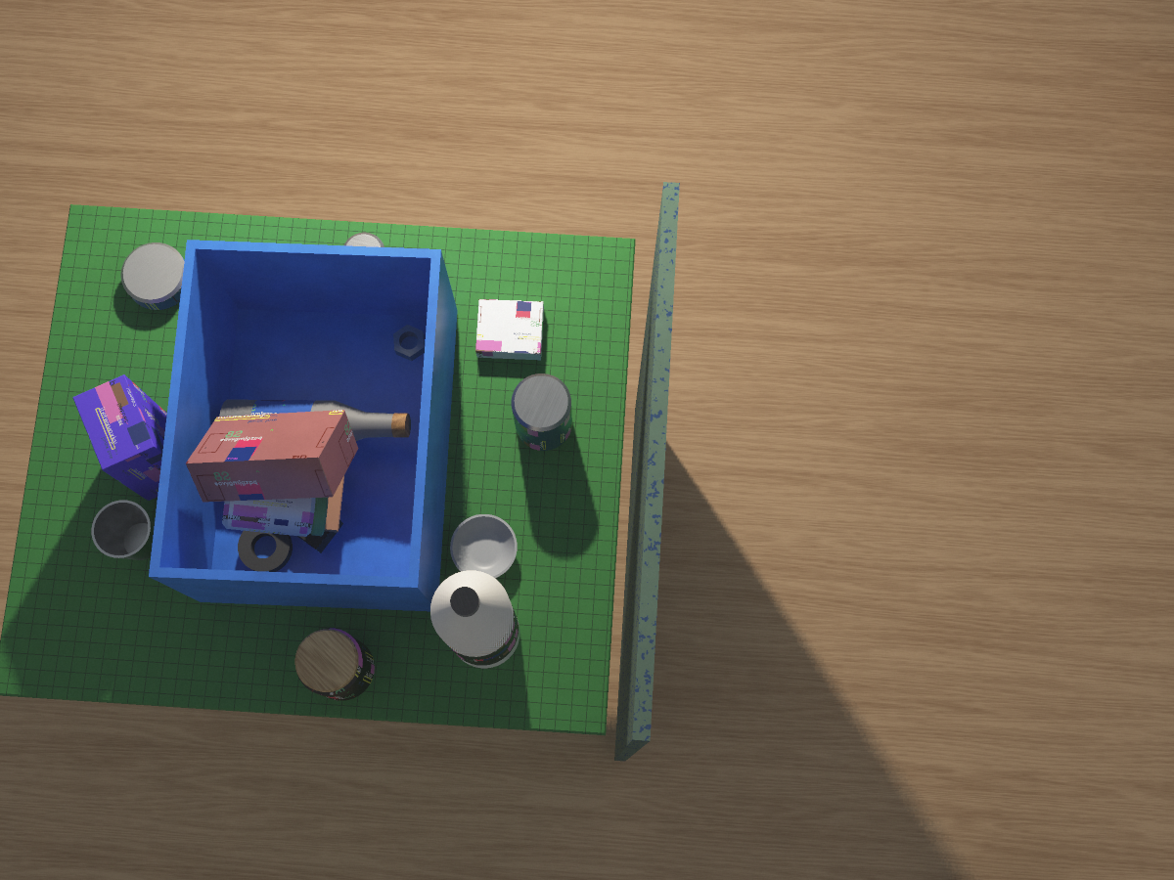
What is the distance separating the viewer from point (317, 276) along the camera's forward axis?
5.804 ft

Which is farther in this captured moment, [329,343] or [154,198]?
[154,198]

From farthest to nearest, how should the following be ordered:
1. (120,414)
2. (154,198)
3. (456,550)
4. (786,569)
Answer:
1. (154,198)
2. (786,569)
3. (456,550)
4. (120,414)

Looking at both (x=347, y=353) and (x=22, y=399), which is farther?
(x=22, y=399)

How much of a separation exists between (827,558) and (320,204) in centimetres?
123.7

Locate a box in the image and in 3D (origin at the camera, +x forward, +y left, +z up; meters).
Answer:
(510, 330), at (1.873, 0.100, 0.143)

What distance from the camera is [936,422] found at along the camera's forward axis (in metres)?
2.820

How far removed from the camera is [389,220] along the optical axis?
292.0 centimetres

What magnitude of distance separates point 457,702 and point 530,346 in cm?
46.3

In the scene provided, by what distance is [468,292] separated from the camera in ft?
6.280

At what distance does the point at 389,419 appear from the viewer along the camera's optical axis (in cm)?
176.9

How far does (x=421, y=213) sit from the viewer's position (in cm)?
292.4

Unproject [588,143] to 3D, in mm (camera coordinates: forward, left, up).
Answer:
(2961, -3, 610)

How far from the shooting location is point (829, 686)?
8.852ft

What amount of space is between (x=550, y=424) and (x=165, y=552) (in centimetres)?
47.3

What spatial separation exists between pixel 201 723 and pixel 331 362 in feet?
3.554

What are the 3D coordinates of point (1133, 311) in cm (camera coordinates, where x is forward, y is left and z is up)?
(287.4, -109.0, 25.7)

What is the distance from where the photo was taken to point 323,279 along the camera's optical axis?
1.778 meters
